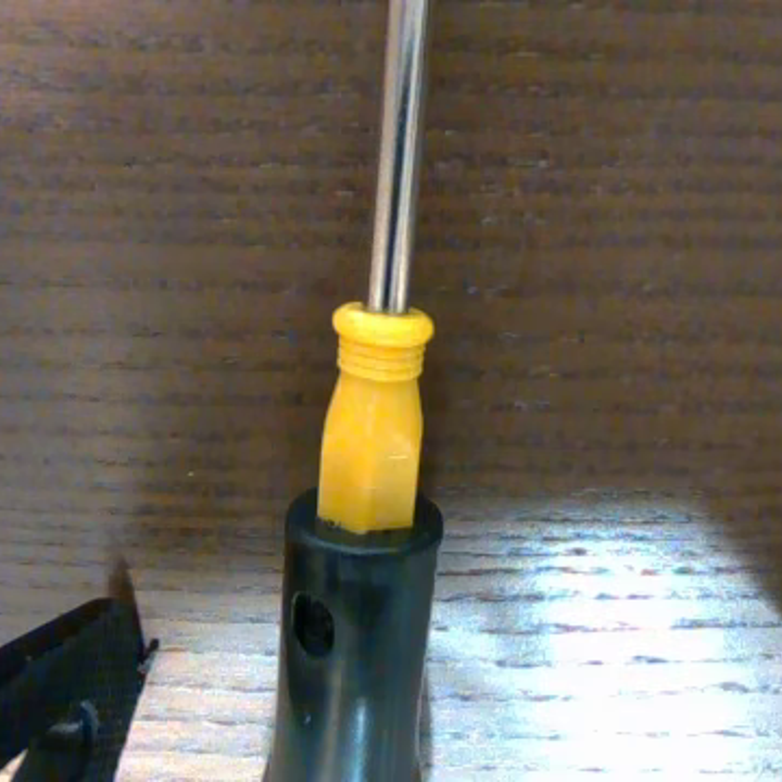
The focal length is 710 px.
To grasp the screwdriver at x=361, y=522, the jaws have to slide left.
